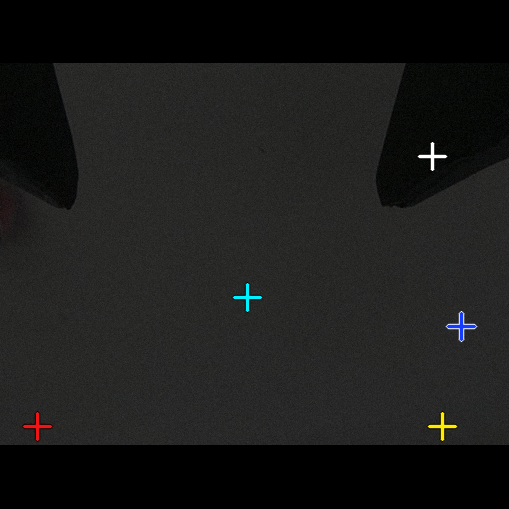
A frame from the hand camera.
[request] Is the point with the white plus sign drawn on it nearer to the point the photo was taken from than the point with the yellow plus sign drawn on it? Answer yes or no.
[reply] yes
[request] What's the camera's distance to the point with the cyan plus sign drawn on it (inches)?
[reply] 19.3 in
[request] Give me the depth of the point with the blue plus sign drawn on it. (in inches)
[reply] 21.6 in
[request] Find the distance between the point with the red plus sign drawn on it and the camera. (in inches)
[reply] 21.3 in
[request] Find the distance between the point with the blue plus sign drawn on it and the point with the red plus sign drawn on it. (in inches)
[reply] 17.9 in
